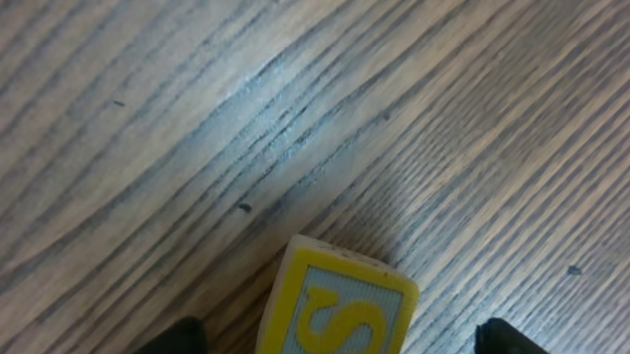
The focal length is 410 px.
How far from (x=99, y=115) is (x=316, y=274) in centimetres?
7.7

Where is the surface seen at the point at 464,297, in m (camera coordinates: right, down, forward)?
(0.045, 0.036, 0.120)

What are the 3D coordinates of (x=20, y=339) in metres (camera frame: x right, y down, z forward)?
(-0.079, 0.044, 0.112)

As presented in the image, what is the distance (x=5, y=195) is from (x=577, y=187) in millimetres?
166

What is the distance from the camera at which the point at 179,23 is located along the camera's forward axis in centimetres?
11.9

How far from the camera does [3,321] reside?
0.11 m

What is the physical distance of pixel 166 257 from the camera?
11.5 cm

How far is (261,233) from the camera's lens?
4.62 inches

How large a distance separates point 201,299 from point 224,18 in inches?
3.14

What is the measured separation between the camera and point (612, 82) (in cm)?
12.7

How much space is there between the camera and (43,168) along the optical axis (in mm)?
115

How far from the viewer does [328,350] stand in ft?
0.28

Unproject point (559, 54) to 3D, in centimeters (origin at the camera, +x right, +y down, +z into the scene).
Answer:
(7.7, -3.9, 12.6)

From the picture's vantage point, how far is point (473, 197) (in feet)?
0.40

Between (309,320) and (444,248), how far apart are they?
2.11 inches

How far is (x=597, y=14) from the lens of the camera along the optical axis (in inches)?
5.04

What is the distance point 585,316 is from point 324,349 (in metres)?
0.09

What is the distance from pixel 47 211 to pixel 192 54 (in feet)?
0.19
